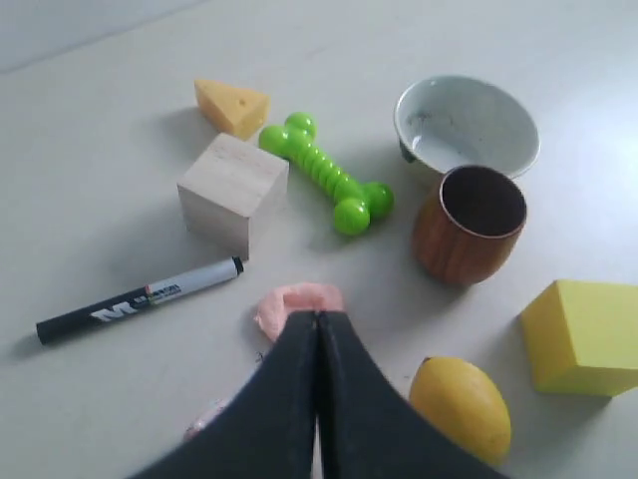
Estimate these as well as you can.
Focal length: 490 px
[request] What's the depth of point x=227, y=79 in this frame in cm? Return JSON.
[reply] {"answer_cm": 50.9}
[request] What's the depth of point x=579, y=342 in this frame in cm? Return JSON.
[reply] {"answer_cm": 31.5}
[request] What's the depth of point x=603, y=433 in this frame in cm? Return JSON.
[reply] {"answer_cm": 34.5}
[request] What's the depth of point x=351, y=177 in this frame in cm? Return JSON.
[reply] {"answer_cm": 42.7}
[request] What's the depth of point x=268, y=444 in this frame in cm? Return JSON.
[reply] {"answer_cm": 6.5}
[request] What's the depth of point x=182, y=383 in this frame in cm? Return JSON.
[reply] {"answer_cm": 33.9}
[request] What distance is point x=440, y=359 from the camera at in cm? Return JSON.
[reply] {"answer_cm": 31.9}
